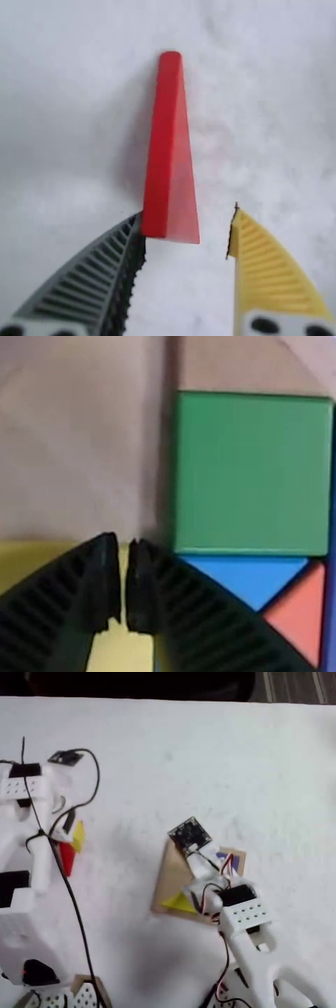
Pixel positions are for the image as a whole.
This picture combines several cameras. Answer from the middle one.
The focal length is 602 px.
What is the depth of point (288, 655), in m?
0.092
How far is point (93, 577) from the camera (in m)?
0.115
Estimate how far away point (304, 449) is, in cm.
13.3
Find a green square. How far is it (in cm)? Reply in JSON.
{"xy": [252, 473], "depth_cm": 13.2}
